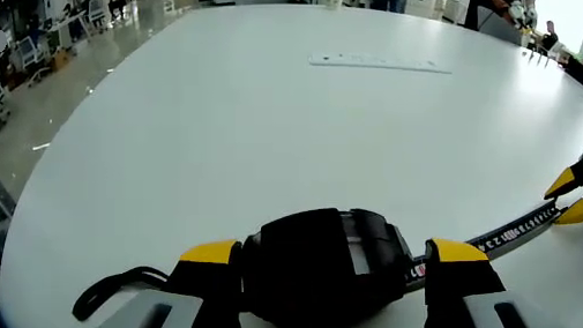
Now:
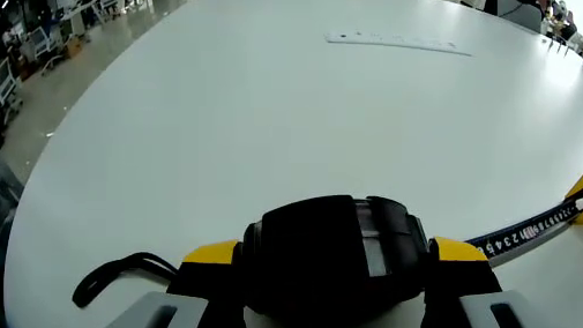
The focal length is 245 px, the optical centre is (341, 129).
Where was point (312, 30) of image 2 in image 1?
[296, 52]
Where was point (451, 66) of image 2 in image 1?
[431, 84]
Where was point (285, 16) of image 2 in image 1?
[270, 38]
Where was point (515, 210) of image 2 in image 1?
[494, 219]
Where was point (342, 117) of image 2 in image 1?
[326, 137]
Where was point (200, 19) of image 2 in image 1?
[187, 39]
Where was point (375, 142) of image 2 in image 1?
[358, 161]
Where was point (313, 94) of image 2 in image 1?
[298, 116]
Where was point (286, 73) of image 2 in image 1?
[273, 95]
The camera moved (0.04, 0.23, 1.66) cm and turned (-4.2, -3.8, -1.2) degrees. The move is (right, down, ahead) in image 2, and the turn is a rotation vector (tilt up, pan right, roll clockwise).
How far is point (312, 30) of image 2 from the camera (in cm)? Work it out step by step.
In image 1: (296, 52)
Lens distortion: too large to triangulate
Depth ~ 44.1 cm
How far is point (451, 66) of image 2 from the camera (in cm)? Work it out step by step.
In image 1: (431, 84)
Lens distortion: too large to triangulate
Depth ~ 39.2 cm
